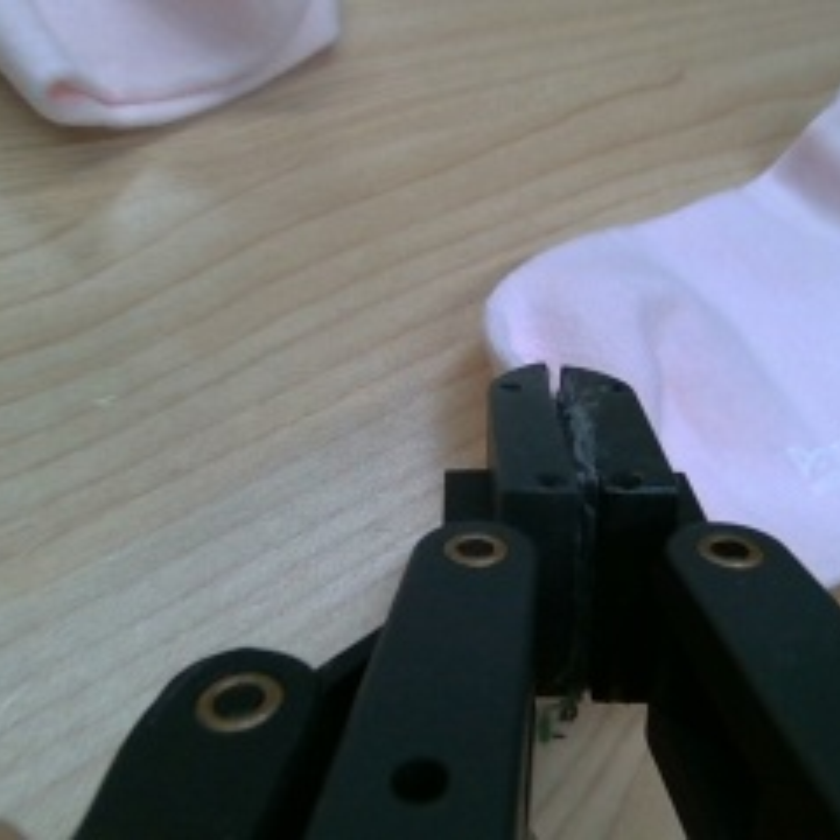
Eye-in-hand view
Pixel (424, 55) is 0.0 inches above the work surface.
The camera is 4.2 inches above the work surface.
